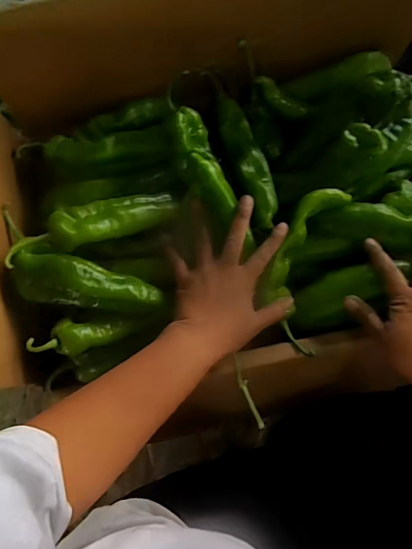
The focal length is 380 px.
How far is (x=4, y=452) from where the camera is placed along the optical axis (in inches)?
9.86

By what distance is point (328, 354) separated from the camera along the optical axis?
0.448 m

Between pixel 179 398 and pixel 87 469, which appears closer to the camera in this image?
pixel 87 469

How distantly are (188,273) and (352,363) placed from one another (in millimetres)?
224

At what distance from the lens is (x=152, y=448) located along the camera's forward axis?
0.764 m

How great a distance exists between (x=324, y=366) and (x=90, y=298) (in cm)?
28.1

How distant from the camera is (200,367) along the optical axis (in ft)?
1.208

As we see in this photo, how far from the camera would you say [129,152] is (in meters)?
0.451

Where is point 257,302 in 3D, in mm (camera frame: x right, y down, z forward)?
(57, 32, 423)

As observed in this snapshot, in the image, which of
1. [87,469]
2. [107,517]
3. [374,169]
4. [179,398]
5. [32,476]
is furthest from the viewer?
[374,169]

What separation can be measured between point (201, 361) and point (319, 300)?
17.0cm

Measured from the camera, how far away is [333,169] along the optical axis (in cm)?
43.1

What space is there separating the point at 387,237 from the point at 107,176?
327 mm

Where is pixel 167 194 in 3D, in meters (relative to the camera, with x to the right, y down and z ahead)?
(-0.046, -0.096, 0.457)

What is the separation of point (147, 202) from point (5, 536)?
1.054 ft

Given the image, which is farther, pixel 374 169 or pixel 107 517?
pixel 374 169

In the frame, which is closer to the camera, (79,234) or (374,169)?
(79,234)

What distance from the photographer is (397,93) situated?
0.410m

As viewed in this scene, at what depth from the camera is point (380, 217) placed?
16.47 inches

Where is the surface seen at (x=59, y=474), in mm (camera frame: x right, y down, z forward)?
(-105, 144, 273)

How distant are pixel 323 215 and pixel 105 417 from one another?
31.3 cm

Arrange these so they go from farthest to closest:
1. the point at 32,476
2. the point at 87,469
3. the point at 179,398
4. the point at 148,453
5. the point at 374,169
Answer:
the point at 148,453
the point at 374,169
the point at 179,398
the point at 87,469
the point at 32,476

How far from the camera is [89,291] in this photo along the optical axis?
387 mm
